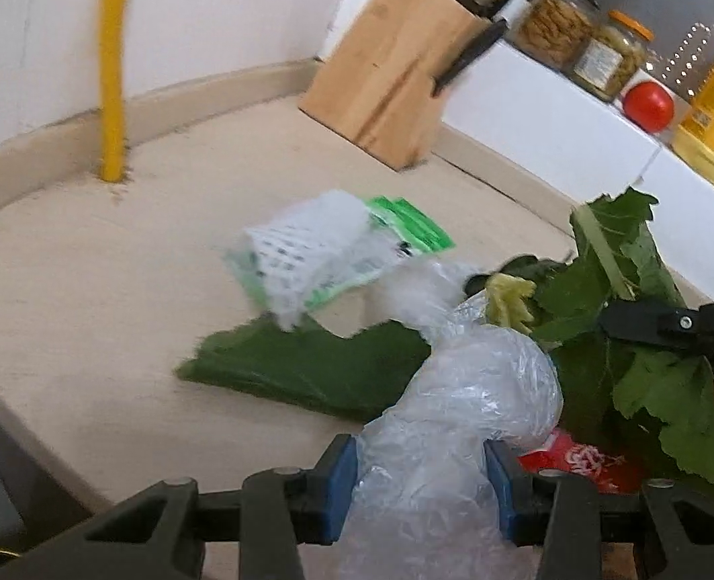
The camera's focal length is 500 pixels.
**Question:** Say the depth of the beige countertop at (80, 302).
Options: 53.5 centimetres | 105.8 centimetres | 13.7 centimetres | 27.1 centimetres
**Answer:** 27.1 centimetres

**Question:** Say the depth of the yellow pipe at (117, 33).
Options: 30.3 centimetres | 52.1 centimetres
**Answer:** 30.3 centimetres

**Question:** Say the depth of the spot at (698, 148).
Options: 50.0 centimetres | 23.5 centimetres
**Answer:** 50.0 centimetres

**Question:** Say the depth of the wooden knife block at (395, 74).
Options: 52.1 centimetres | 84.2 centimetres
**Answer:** 52.1 centimetres

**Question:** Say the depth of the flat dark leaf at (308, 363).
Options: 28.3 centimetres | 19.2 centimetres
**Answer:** 28.3 centimetres

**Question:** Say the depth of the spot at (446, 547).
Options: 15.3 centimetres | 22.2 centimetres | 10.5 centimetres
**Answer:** 10.5 centimetres

